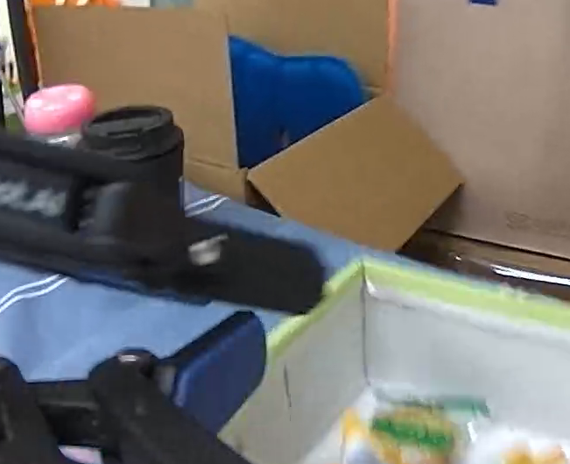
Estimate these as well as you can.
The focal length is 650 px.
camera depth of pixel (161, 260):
14.0 cm
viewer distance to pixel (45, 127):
54.7 cm
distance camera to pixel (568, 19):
70.9 cm
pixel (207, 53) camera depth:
61.8 cm
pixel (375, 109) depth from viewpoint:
84.1 cm
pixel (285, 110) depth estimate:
91.9 cm
